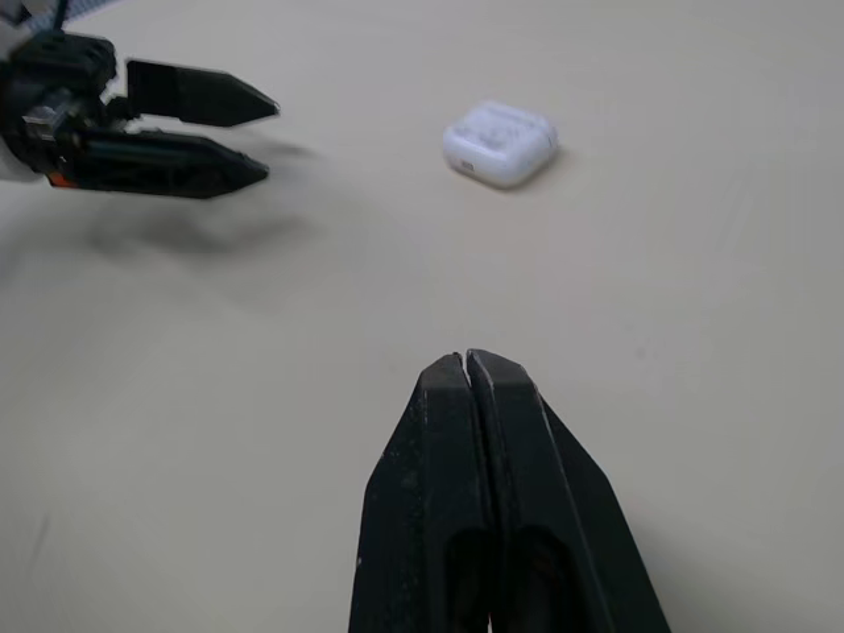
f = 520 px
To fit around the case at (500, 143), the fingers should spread 5.5cm.
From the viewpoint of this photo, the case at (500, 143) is 25.3cm away.
